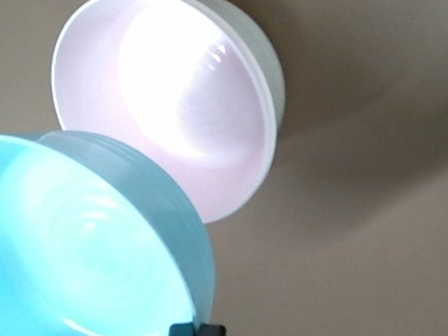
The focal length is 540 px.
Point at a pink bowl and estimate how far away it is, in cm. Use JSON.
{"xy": [161, 87], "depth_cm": 29.4}
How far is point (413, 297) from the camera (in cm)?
30.4
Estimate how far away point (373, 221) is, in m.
0.294
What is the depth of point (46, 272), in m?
0.214
